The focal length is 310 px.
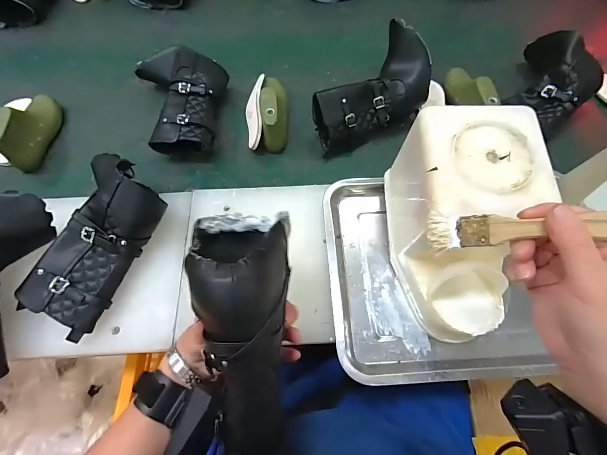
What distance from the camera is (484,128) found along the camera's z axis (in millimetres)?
336

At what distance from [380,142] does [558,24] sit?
87.1cm

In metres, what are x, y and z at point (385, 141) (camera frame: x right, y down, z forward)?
(0.158, -0.167, 0.609)

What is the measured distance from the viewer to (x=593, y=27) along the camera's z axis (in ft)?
2.956

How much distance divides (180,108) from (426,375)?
584 millimetres

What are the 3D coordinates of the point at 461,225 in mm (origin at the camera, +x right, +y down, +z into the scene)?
(115, -1, 227)

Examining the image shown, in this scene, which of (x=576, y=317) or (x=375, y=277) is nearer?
(x=576, y=317)

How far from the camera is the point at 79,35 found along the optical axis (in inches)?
31.12

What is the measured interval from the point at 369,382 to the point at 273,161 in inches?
16.15

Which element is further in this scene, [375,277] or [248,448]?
[375,277]

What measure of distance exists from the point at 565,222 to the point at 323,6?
2.732 feet

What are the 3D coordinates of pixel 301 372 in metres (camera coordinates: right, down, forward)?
(-0.004, 0.213, 0.460)

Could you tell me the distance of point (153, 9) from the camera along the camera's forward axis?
814 millimetres

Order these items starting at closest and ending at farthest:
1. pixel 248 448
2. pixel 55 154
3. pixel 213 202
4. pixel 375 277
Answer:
pixel 248 448 → pixel 375 277 → pixel 213 202 → pixel 55 154

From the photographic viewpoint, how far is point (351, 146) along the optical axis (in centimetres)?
59.8

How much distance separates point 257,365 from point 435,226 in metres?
0.173

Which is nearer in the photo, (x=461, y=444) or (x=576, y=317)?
(x=576, y=317)

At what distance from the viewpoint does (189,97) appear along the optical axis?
59.5cm

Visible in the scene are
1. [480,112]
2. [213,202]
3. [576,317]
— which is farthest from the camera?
[213,202]

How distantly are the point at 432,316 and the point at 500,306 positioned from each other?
0.259 ft

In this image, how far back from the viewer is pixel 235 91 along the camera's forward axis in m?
0.658

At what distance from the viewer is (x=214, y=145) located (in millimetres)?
614

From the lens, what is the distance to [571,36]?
582 millimetres
